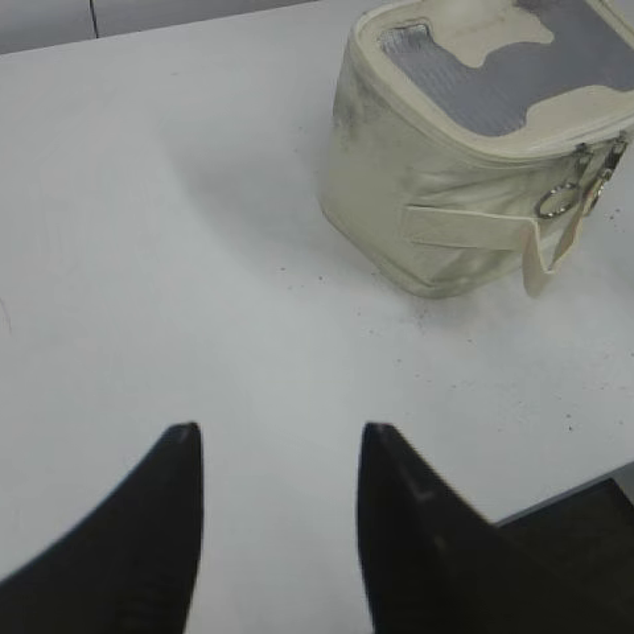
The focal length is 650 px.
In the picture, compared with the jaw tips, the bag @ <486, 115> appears higher.
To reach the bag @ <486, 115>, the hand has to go right.
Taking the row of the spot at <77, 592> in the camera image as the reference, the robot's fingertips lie above it.
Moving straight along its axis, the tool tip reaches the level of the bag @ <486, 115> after 278 mm.
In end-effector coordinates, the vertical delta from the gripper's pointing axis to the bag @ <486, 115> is 35 mm up.
